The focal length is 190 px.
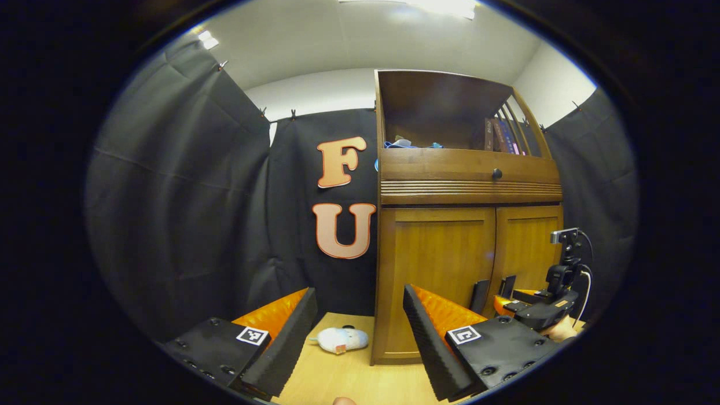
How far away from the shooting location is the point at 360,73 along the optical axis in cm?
168.8

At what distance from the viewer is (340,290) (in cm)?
88.6

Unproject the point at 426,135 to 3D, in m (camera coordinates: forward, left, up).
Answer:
(0.812, -0.324, 0.376)

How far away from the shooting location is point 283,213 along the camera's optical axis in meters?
0.95

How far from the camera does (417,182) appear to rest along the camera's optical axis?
1.258ft

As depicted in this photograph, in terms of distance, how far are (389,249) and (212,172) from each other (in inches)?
28.83

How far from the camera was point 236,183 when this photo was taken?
0.72m

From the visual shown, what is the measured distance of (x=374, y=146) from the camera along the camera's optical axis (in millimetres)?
946

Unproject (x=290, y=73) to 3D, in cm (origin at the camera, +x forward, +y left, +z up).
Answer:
(189.3, 98.3, 209.5)

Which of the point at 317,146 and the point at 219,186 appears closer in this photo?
the point at 219,186

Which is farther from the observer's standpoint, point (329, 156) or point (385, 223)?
point (329, 156)

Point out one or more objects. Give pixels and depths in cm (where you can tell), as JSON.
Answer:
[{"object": "small white soft toy", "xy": [342, 339], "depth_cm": 46.1}, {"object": "small dark knob", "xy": [496, 173], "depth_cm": 33.8}, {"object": "pale wood floor", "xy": [342, 376]}, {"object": "wooden shoe cabinet", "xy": [452, 237], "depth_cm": 36.2}]

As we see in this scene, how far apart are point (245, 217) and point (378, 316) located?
0.76 metres

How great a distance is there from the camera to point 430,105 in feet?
2.30

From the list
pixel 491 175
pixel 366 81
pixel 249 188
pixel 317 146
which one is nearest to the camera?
pixel 491 175

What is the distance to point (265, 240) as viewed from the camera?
0.84 meters

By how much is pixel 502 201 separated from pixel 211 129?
103.0 centimetres

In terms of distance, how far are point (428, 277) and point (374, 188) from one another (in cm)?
59.8
